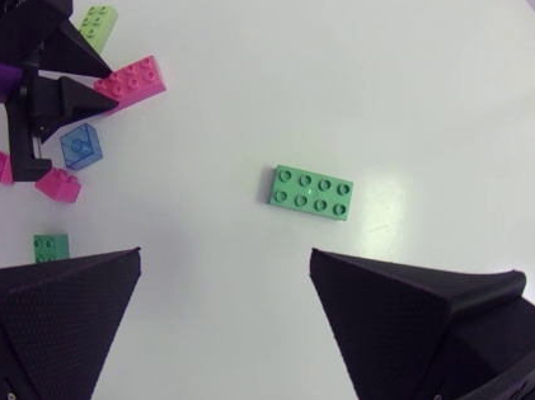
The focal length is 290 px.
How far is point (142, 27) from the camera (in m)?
0.263
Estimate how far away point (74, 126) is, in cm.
25.6
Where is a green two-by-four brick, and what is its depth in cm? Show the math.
Location: (313, 191)
Endpoints: (306, 212), (316, 172)
Apparent size = sqrt((316 - 306)^2 + (212 - 172)^2) = 41 px
Actual size: about 3.1 cm
Depth = focal length * actual size / apparent size = 290 * 3.1 / 41 = 21.9 cm
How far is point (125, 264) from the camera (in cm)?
9.8
